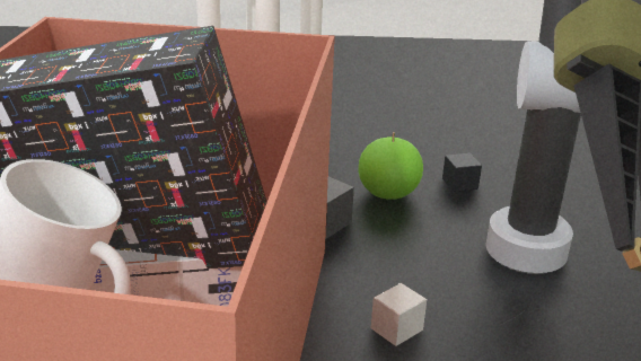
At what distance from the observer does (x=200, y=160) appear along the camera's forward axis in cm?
54.6

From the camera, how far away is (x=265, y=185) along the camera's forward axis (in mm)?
750

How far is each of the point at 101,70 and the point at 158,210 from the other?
0.367 feet

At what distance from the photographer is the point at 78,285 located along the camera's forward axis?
51.3 cm

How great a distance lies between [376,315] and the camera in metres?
0.670

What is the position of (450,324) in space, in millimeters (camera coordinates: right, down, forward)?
(112, 124, 692)

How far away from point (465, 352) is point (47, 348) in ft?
1.270

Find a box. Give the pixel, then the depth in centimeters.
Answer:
(123,137), 54.3 centimeters

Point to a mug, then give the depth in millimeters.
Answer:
[45,240], 480 millimeters

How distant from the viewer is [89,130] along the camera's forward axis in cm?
54.3

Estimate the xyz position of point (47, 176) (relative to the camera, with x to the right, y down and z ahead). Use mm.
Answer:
(-188, -3, 540)

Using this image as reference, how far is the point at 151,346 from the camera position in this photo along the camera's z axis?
0.362 meters

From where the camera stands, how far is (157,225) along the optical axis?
585 mm

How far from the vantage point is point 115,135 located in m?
0.543

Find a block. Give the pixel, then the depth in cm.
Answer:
[462, 172], 88.7 cm
